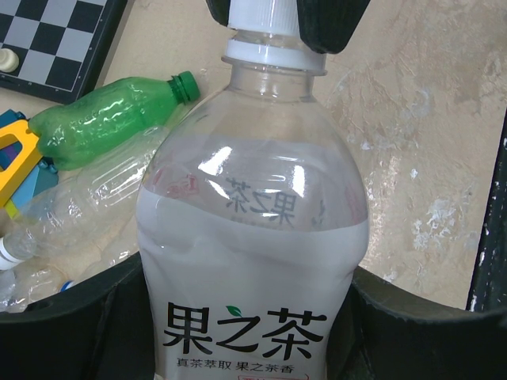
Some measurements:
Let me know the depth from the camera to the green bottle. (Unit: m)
0.29m
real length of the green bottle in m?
0.16m
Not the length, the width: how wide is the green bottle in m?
0.05m
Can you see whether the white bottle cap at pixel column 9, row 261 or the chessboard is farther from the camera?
the chessboard
